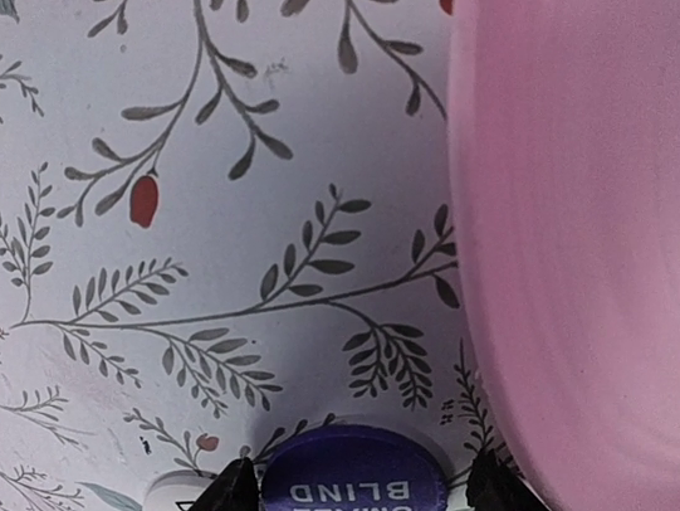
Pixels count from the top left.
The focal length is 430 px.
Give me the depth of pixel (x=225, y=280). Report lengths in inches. 3.4 in
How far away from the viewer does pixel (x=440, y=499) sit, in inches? 3.6 in
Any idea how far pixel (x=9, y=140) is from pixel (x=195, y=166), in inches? 2.2 in
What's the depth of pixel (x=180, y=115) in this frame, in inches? 3.1 in
